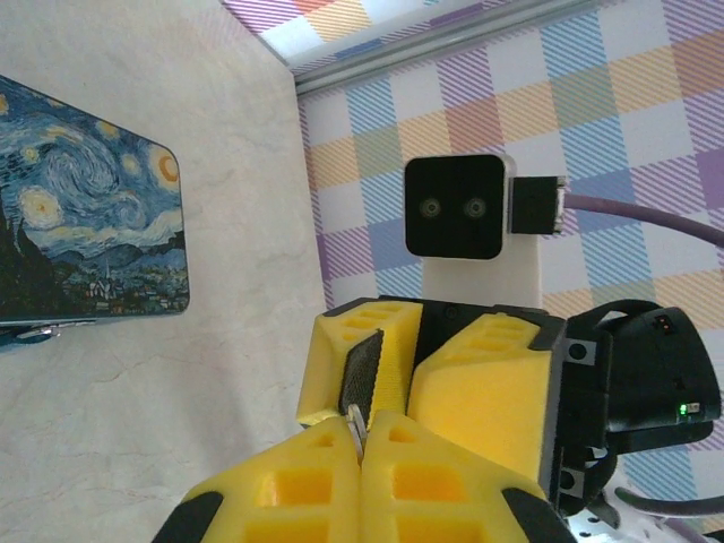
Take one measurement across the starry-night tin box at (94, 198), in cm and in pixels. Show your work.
Actual span ~ 12.7 cm
Opposite edges: (94, 117), (94, 319)
Span in the image = 319 - 117 = 202 px
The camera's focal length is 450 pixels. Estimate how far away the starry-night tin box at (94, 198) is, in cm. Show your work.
Depth = focal length * actual span / span in the image = 450 * 12.7 / 202 = 28.3 cm
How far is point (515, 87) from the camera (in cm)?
75.6
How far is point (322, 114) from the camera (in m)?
0.867
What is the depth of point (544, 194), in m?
0.169
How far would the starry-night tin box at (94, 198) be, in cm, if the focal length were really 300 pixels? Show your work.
Depth = focal length * actual span / span in the image = 300 * 12.7 / 202 = 18.9 cm
